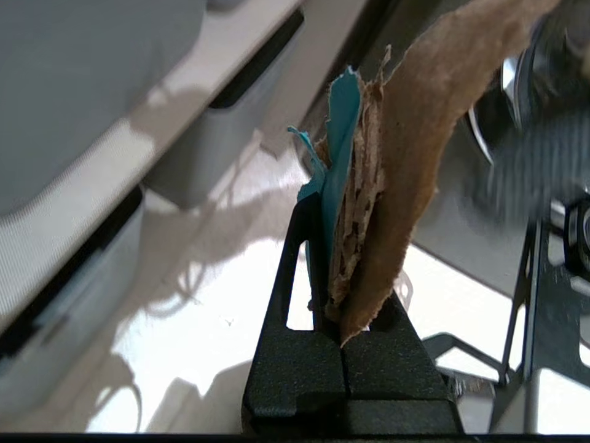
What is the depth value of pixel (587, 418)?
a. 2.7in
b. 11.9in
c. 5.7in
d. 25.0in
b.
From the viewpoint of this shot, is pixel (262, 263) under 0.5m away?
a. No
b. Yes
a.
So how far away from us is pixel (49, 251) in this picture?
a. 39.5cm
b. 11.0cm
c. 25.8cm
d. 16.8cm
c.
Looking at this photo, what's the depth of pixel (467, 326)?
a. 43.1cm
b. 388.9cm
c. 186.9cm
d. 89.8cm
d.
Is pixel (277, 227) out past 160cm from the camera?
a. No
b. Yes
a.
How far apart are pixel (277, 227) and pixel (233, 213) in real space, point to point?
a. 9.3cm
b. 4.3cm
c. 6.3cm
a.
